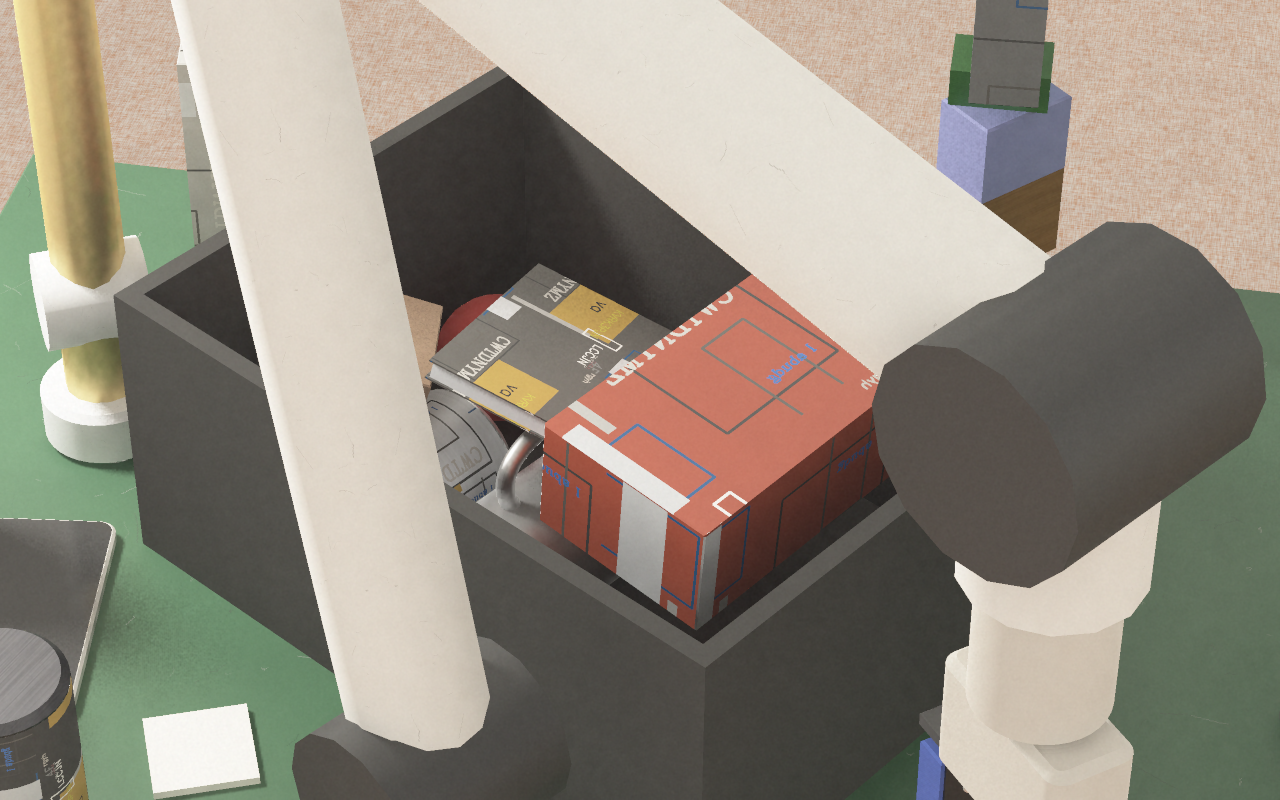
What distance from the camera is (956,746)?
116.1cm

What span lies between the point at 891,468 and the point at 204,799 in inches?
27.94

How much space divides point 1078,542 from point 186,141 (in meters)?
1.00

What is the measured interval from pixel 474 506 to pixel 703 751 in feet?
0.53

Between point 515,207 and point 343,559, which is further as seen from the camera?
point 515,207

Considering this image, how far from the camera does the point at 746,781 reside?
1589 millimetres

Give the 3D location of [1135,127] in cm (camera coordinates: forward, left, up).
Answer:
(374.0, -54.9, 30.2)

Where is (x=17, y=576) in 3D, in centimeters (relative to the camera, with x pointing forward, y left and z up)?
(179.0, 33.0, -9.4)

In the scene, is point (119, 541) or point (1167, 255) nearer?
point (1167, 255)

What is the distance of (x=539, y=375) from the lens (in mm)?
1732

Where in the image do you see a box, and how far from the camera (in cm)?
[714,453], 161.5 cm

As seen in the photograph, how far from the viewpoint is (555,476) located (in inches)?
64.51

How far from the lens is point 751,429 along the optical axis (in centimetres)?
162.8

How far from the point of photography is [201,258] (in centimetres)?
173.8

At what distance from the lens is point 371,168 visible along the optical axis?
1.33 metres

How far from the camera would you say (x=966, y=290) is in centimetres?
103.8

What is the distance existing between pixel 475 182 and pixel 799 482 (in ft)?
1.15

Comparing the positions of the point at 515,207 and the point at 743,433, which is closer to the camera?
the point at 743,433
